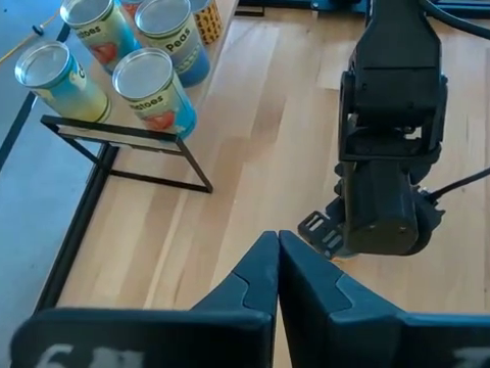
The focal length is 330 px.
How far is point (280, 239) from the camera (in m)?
0.097
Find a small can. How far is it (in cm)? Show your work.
Position in the image: (145, 80)
Endpoints: (132, 52), (170, 132)
Apparent size = √((170 − 132)² + (132 − 52)²) = 89 px
Actual size ≈ 9.7 cm
Distance = focal length × actual size / apparent size = 330 × 9.7 / 89 = 36.0 cm
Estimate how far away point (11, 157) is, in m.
1.725
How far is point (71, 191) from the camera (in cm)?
159.1
